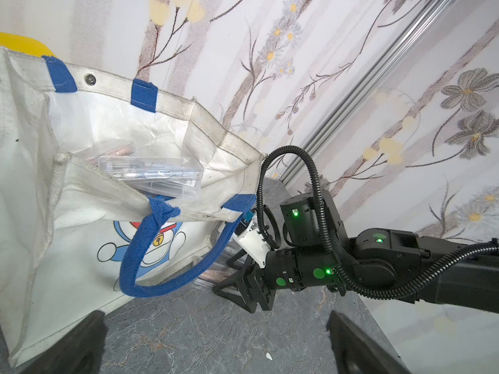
the canvas bag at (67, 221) left/right of gripper:
left
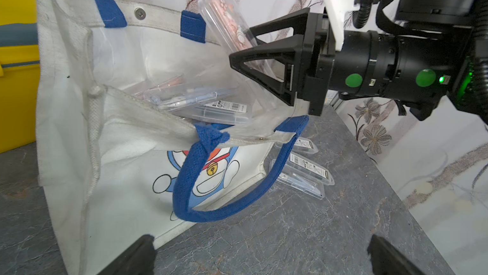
the bag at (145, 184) left/right of gripper:
left
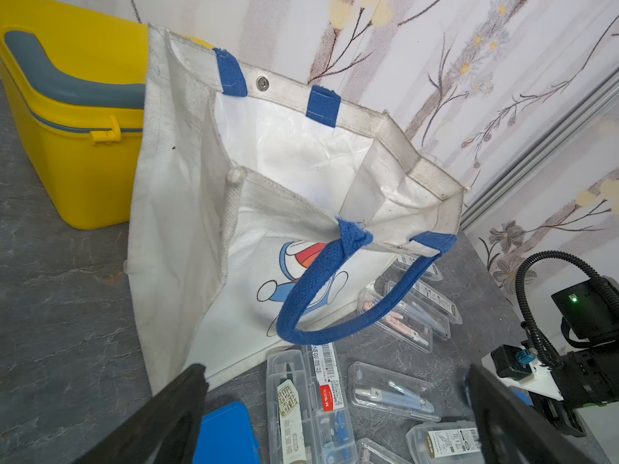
the yellow plastic box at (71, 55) left/right of gripper:
left
